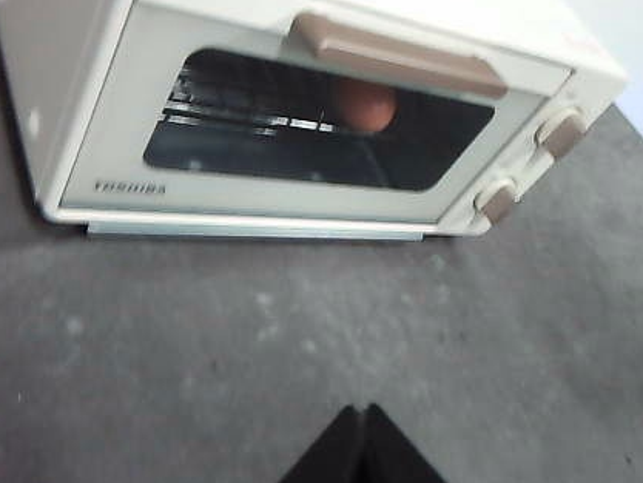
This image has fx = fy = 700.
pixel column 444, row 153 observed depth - 490 mm.
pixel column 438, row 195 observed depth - 533 mm.
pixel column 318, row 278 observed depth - 510 mm.
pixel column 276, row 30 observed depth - 346 mm.
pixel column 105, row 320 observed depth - 403 mm.
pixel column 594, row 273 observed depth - 713 mm.
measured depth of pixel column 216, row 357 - 423 mm.
